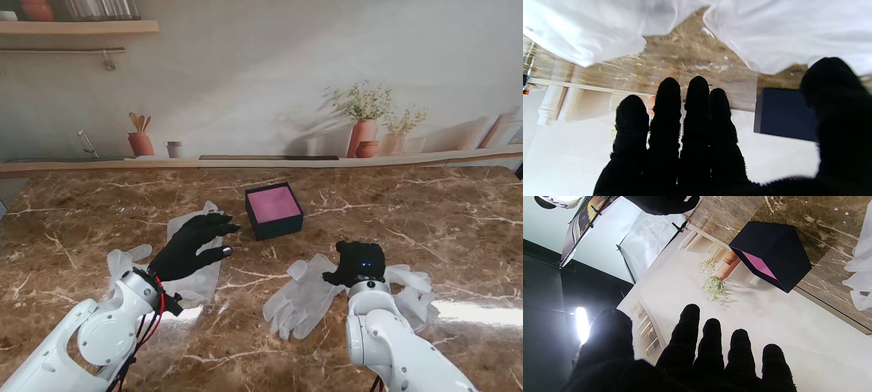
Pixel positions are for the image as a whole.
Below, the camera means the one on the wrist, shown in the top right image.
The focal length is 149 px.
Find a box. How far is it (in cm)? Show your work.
Position in the image: (784, 114)
Endpoints: (784, 137), (790, 89)
Span in the image = sqrt((790 - 784)**2 + (137 - 89)**2) = 48 px
Real span ~ 7.5 cm
Distance from the camera = focal length * real span / span in the image = 149 * 7.5 / 48 = 23.3 cm
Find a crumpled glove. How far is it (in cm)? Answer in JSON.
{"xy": [781, 32], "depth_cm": 11.3}
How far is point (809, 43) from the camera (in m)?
0.119
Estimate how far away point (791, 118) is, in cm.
22.2
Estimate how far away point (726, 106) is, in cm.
11.0
